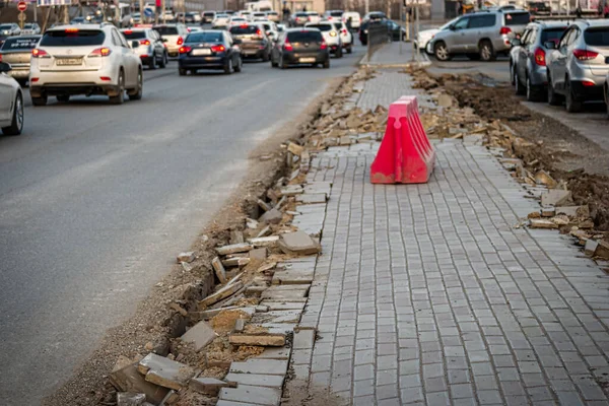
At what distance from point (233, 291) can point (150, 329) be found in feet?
4.94

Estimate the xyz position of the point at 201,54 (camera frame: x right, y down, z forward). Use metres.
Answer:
(-3.65, -5.27, 51.78)

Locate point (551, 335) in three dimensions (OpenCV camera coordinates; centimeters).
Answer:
(128, 69, 757)

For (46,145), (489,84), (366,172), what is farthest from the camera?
(489,84)

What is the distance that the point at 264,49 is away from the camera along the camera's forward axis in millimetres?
68822

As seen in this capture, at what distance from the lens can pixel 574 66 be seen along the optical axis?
89.6 feet

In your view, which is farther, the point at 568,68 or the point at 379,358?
the point at 568,68

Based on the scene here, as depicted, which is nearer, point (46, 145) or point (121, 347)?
point (121, 347)

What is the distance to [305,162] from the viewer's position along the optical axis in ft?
58.7

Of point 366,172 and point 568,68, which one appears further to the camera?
point 568,68

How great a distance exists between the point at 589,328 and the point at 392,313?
45.9 inches

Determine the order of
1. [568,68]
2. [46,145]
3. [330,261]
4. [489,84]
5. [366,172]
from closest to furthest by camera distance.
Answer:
[330,261]
[366,172]
[46,145]
[568,68]
[489,84]

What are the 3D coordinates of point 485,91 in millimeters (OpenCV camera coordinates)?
(4554, -2794, 36715)

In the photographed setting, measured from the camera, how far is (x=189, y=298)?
9.71 m

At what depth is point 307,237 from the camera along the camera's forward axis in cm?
1094

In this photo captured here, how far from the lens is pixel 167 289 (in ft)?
32.4

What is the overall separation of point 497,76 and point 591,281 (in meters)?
37.4

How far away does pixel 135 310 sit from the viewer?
30.1 ft

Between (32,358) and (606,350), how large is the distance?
3018 mm

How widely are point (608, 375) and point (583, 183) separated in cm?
872

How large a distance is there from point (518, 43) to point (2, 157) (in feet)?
60.1

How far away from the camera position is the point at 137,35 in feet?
202

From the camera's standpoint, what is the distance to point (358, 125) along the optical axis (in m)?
23.3
